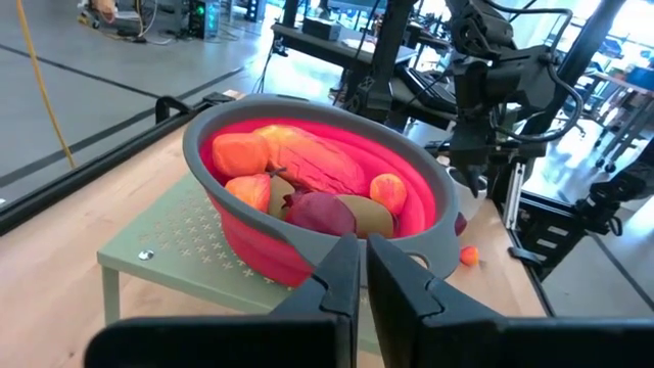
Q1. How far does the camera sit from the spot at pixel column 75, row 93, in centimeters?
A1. about 253.0cm

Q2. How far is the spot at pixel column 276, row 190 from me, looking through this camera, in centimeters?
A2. about 22.7cm

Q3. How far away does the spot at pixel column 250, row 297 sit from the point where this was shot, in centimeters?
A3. about 22.1cm

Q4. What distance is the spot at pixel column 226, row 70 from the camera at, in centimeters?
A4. about 384.9cm

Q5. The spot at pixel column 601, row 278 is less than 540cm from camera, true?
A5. yes

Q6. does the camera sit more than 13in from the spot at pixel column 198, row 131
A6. no

